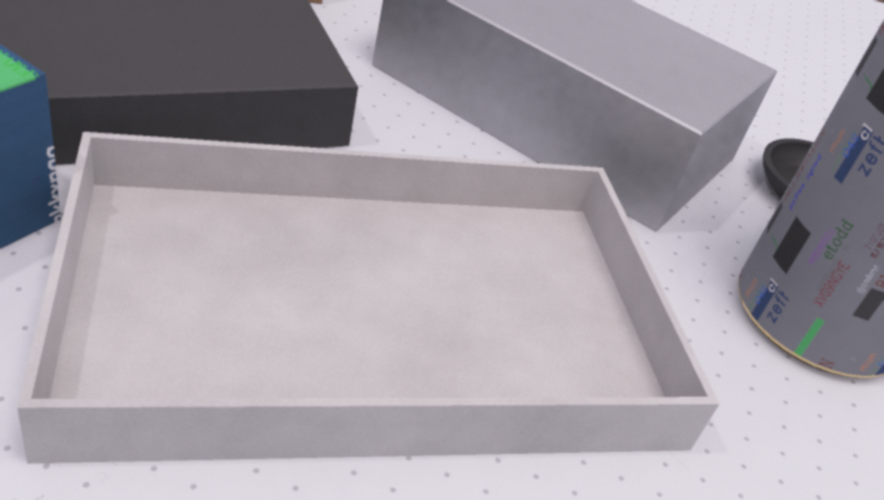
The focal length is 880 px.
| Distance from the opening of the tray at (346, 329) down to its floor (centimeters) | 2.1 |
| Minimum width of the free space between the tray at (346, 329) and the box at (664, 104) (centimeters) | 1.3 |
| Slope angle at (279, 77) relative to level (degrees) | 0 |
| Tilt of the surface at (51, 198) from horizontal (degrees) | 90 |
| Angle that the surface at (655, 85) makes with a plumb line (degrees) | 90 |
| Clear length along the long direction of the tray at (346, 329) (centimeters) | 18.7 |
